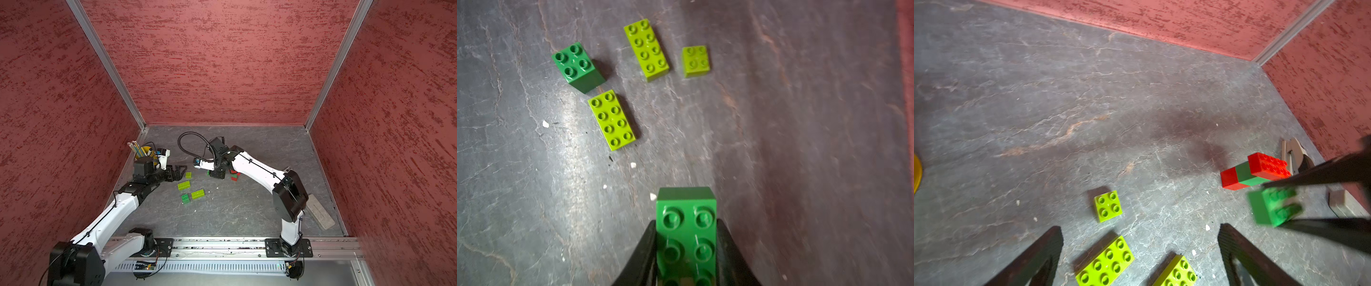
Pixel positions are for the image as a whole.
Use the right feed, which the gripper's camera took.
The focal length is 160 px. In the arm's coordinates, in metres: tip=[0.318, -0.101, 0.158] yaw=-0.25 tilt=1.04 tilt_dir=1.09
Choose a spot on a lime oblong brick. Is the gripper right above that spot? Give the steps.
Lime oblong brick: pixel (1105, 262)
Spot straight below the gripper: (1100, 238)
Gap right in the picture ≈ 0.006 m
Gap up in the picture ≈ -0.024 m
Picture right, in the arm's axes = (cos(yaw), sin(yaw)) = (cos(-0.25), sin(-0.25)) = (0.969, -0.247)
Picture up, in the arm's axes = (-sin(yaw), cos(yaw)) = (0.247, 0.969)
Move = gap right · picture right + gap up · picture up = 0.006 · (0.969, -0.247) + (-0.024) · (0.247, 0.969) = (0.000, -0.025) m
Target = tip + move = (0.318, -0.101) + (0.000, -0.025) = (0.318, -0.126) m
Length of the move = √(0.000² + (-0.025)²) = 0.025 m
Lined up (within 0.02 m)? 0.025 ≥ 0.02, so no
